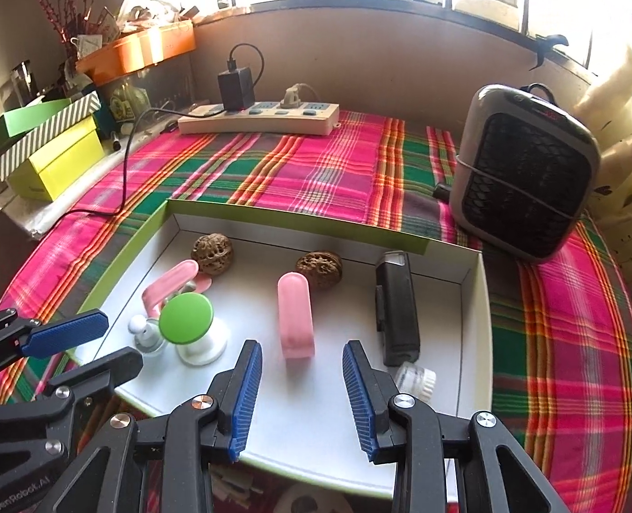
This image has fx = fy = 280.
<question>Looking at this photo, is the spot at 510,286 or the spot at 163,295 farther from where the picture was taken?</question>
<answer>spot at 510,286</answer>
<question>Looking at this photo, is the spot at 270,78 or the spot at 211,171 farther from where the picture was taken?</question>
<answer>spot at 270,78</answer>
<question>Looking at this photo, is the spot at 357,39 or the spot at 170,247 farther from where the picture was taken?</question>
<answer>spot at 357,39</answer>
